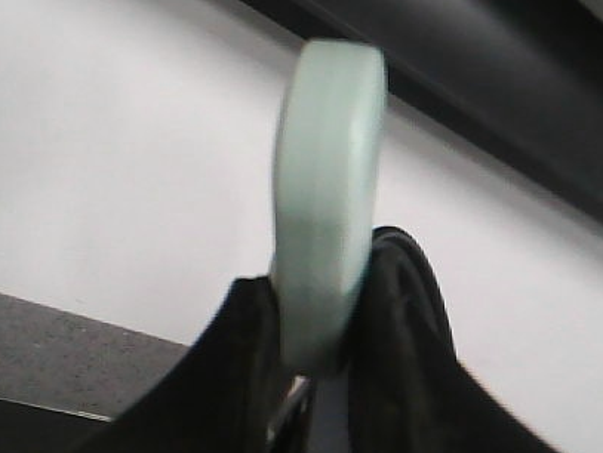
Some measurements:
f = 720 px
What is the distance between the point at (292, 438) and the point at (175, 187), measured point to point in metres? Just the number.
0.449
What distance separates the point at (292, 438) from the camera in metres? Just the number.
0.121
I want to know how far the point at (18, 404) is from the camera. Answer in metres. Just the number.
0.511
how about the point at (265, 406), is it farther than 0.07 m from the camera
Yes.
